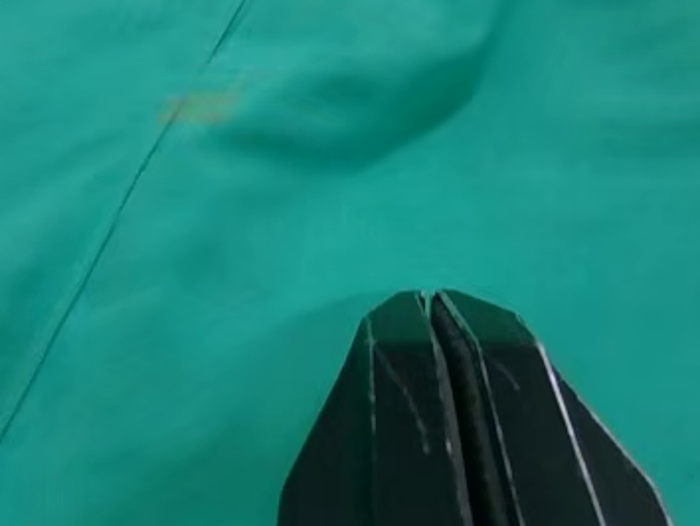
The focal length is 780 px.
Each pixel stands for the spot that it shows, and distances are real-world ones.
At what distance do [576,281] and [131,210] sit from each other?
0.062 m

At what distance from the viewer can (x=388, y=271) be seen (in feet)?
0.350

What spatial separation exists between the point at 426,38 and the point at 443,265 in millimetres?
42

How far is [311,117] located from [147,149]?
0.081ft

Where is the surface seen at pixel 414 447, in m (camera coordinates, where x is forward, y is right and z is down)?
(0.065, 0.005, 0.015)

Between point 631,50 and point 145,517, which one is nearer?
point 145,517

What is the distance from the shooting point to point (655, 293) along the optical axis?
0.106m

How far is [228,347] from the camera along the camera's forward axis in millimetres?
98

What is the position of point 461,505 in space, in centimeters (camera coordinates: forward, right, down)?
(6.1, 0.9, 1.9)

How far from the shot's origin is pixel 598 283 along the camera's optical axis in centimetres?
10.7

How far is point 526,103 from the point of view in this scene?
12.5 cm

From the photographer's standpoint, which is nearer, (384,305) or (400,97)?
(384,305)

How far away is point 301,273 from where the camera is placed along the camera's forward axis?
10.5 cm

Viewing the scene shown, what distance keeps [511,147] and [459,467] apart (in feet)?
0.227

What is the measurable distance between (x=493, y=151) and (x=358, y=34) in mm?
29

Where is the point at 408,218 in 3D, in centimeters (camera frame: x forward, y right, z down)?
(11.3, 0.8, -0.6)

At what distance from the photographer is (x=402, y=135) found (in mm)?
120

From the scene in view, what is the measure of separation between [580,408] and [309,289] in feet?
0.143

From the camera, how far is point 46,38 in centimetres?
12.3

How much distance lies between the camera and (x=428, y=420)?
0.221ft

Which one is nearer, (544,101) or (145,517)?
(145,517)
